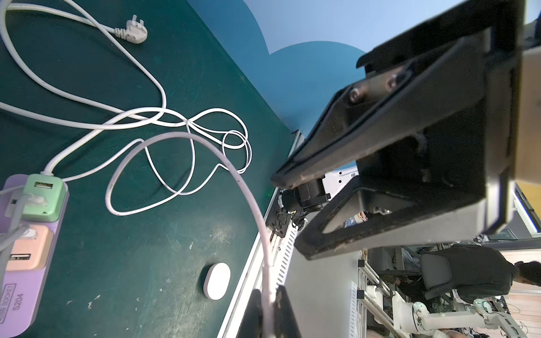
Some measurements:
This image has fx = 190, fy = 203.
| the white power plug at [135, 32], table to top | 0.029 m |
